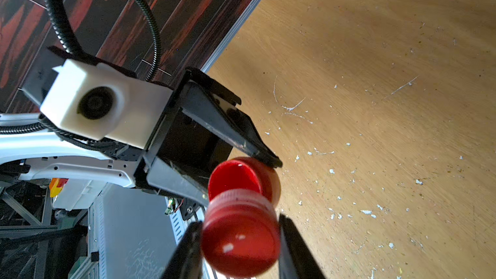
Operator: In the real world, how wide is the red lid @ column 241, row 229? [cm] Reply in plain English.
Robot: In reality, the red lid @ column 241, row 229 is 2.9 centimetres wide.
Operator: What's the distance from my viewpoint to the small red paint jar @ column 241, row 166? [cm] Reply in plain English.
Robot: From the viewpoint of this photo, the small red paint jar @ column 241, row 166 is 11.9 centimetres away.
